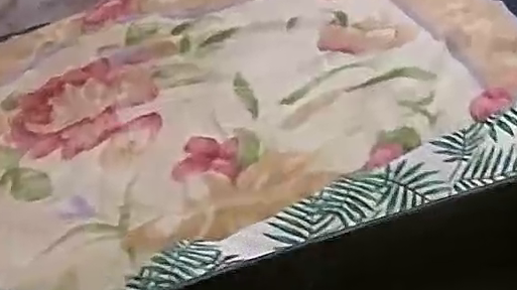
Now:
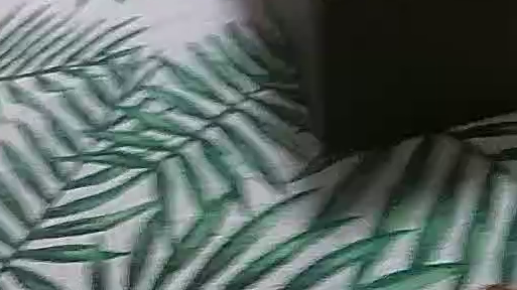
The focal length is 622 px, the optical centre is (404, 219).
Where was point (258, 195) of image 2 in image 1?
out of view
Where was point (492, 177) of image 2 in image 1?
out of view
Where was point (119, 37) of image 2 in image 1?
out of view
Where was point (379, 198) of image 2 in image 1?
out of view
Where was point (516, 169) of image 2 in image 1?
out of view
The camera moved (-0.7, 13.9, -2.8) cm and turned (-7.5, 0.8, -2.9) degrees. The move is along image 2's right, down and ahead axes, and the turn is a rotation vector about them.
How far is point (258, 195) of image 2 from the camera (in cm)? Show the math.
In image 1: out of view, so can't triangulate
Estimated depth ~ 16.2 cm
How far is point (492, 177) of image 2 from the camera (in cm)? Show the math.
In image 1: out of view, so can't triangulate
Estimated depth ~ 16.7 cm
